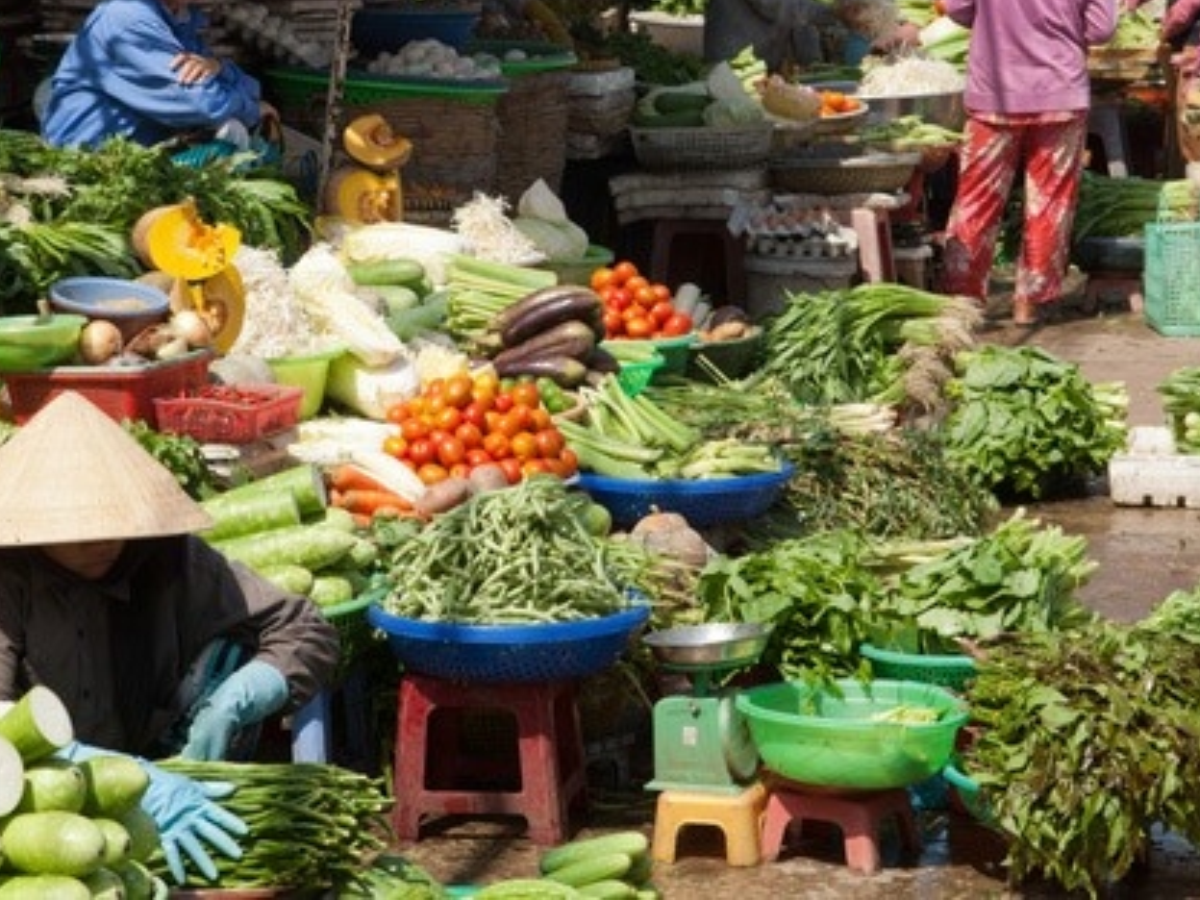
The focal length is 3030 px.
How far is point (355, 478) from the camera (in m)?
8.039
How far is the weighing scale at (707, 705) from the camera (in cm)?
700.8
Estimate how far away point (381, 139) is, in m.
10.695
